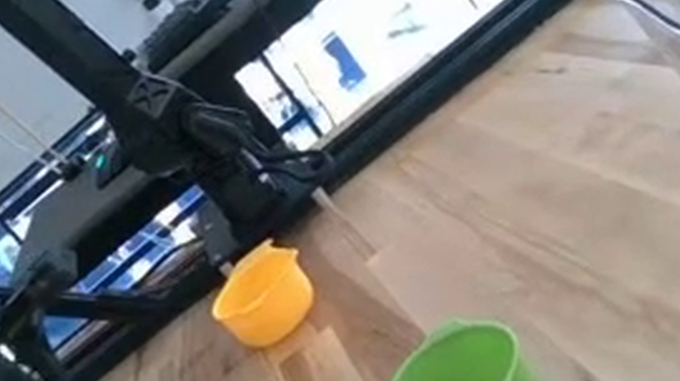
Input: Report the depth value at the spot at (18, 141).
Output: 285 cm
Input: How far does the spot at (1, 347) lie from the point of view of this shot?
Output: 56 cm
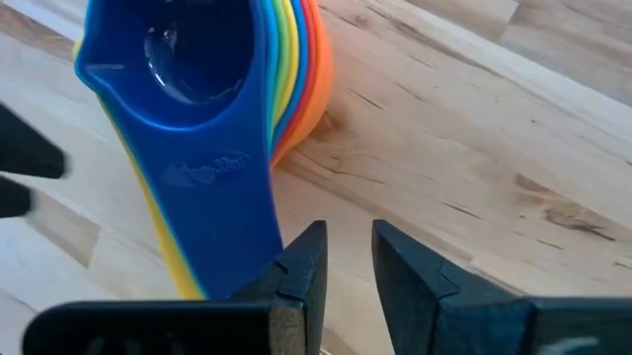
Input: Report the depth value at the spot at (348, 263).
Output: 17 cm
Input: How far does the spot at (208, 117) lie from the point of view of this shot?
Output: 9 cm
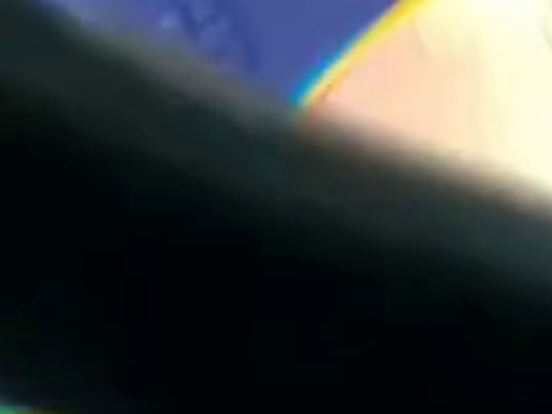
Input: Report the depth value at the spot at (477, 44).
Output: 19 cm
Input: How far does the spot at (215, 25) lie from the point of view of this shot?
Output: 11 cm
